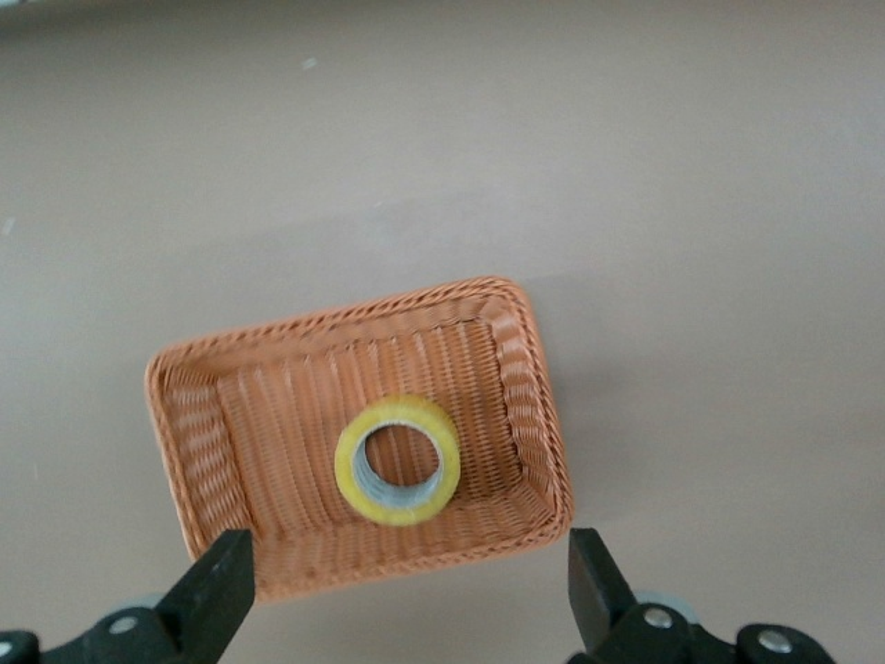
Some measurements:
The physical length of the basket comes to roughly 34.2 cm.
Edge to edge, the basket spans 23.9 cm.
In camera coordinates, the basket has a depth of 50.6 cm.
